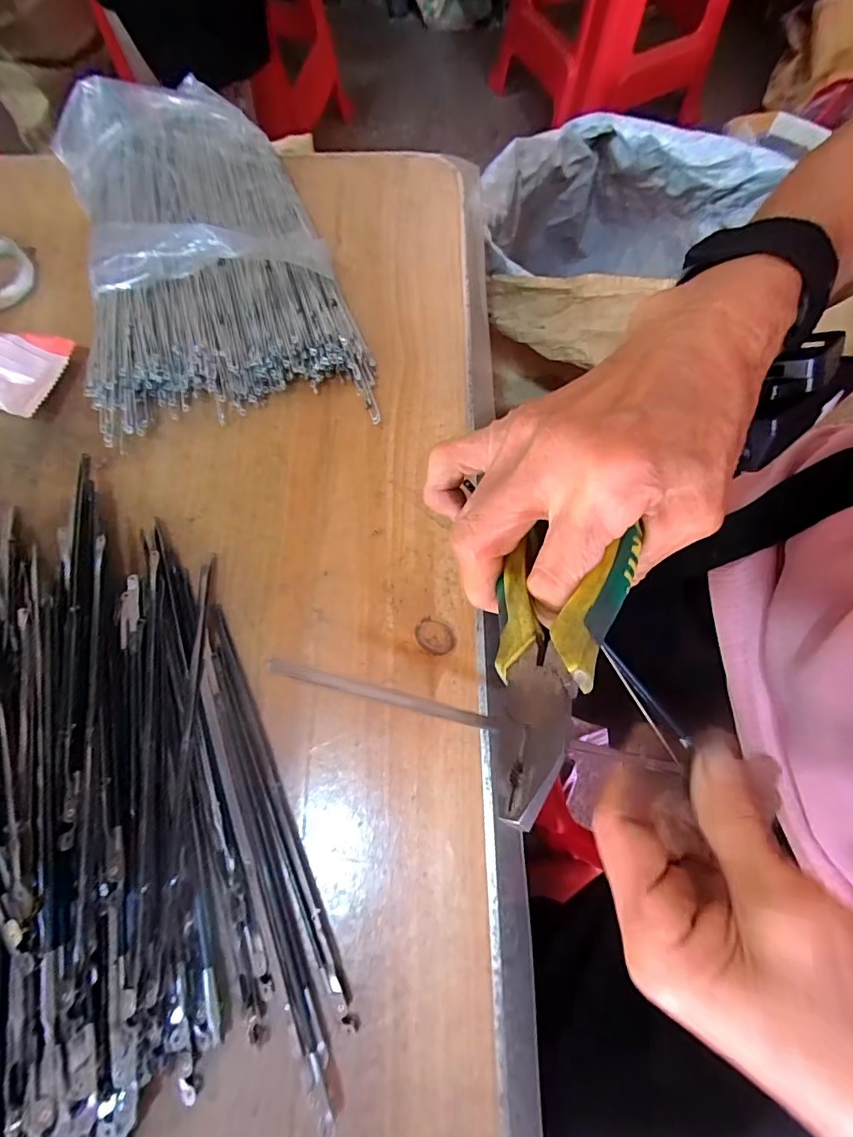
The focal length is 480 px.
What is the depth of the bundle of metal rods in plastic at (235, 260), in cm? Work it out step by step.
Opposite edges: (115, 80), (115, 443)
Physical size ≈ 21.7 cm
Size in pixels = 443 - 80 = 363 px
Distance = focal length × physical size / size in pixels = 480 × 21.7 / 363 = 28.7 cm
